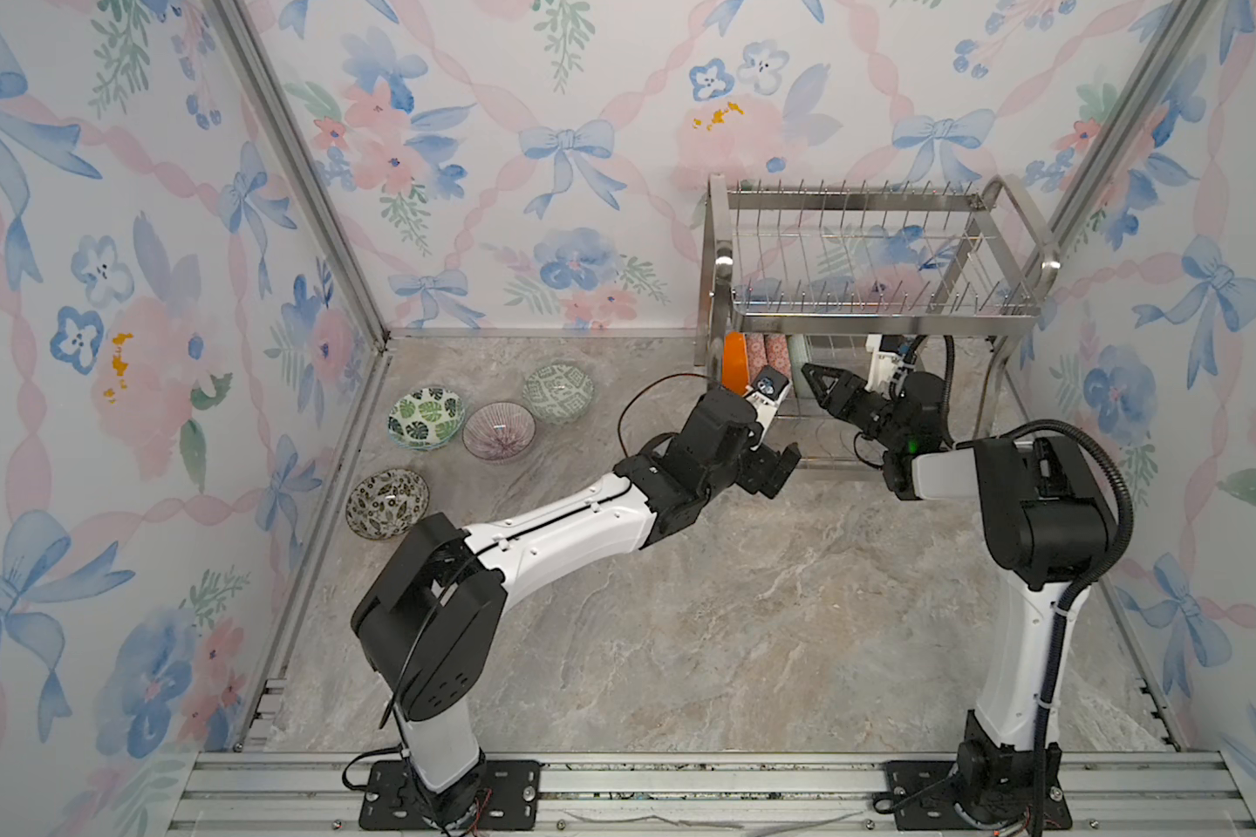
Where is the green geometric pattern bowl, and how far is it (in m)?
(553, 392), 1.118 m
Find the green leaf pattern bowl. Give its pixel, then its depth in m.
(424, 418), 1.084 m
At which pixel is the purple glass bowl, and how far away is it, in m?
(498, 430), 1.066 m
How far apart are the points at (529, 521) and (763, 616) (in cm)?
48.6
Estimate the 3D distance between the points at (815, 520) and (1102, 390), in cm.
48.3
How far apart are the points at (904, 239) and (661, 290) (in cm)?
43.9
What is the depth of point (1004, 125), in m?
0.957
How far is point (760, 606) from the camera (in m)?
0.903
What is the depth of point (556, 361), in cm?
119.4
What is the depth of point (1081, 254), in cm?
105.9
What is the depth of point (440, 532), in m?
0.491
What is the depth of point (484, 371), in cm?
117.5
